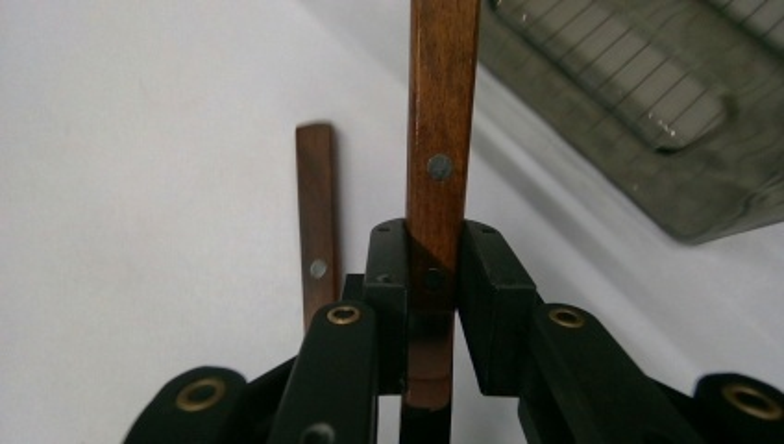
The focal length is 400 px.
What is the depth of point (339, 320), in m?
0.066
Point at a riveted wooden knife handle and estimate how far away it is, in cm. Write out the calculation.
Position in the image: (318, 248)
Edges: (299, 227), (334, 225)
Size in the image = √((334 - 299)² + (227 - 225)²) = 35 px
Physical size ≈ 1.4 cm
Distance from the camera = focal length · physical size / size in the image = 400 · 1.4 / 35 = 16.0 cm
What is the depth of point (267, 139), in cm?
17.0
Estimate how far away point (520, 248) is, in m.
0.154
